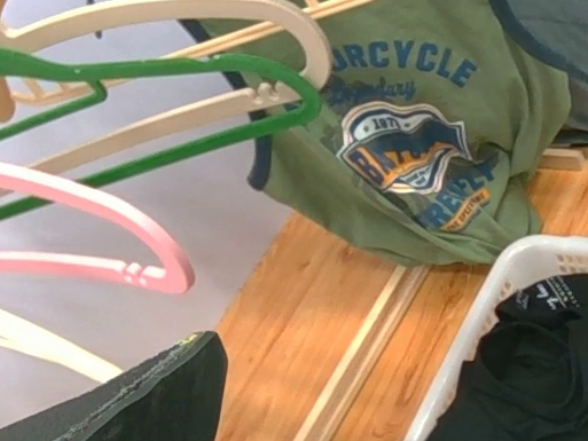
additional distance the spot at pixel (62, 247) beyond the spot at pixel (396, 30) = 0.193 m
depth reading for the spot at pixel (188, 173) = 1.000 m
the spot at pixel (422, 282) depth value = 0.884 m
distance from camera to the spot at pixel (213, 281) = 1.041 m
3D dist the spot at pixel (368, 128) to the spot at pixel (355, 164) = 0.047 m
